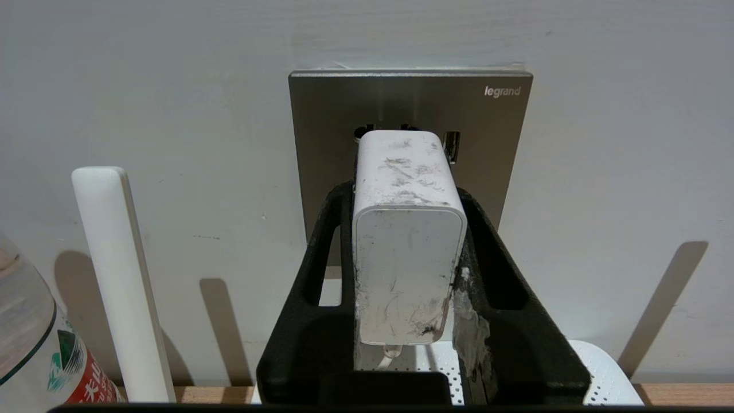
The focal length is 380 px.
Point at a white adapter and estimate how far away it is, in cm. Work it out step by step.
Position in the image: (408, 257)
Endpoints: (352, 239), (464, 239)
Apparent size = 464 - 352 = 112 px
Real size ~ 3.0 cm
Depth = focal length * real size / apparent size = 380 * 3.0 / 112 = 10.2 cm
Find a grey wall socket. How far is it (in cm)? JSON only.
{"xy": [332, 125], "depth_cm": 13.5}
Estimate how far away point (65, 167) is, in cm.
15.6
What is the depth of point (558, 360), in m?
0.067
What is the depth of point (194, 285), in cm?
19.1
